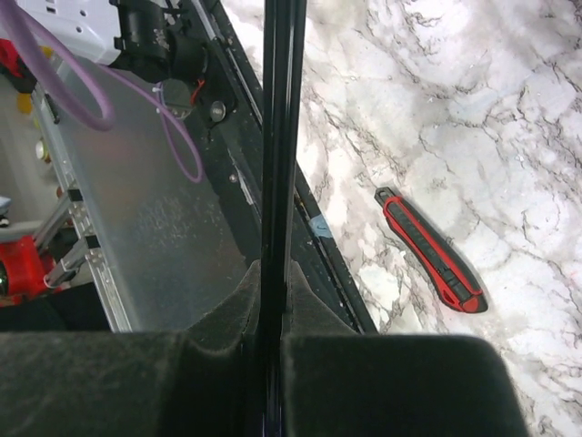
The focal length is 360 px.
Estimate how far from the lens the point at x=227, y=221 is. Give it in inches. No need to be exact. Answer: Seen from the camera, the point at x=227, y=221 lies at a depth of 22 in.
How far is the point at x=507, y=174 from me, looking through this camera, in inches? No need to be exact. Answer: The point at x=507, y=174 appears at a camera distance of 13 in.
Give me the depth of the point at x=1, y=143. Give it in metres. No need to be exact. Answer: The camera is separated from the point at x=1, y=143 by 2.20 m.
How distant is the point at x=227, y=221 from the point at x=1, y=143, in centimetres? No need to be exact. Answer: Measured point to point, the point at x=1, y=143 and the point at x=227, y=221 are 243 cm apart.
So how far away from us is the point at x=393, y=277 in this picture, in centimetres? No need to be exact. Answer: The depth of the point at x=393, y=277 is 41 cm.
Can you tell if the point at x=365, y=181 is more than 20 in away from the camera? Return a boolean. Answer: False
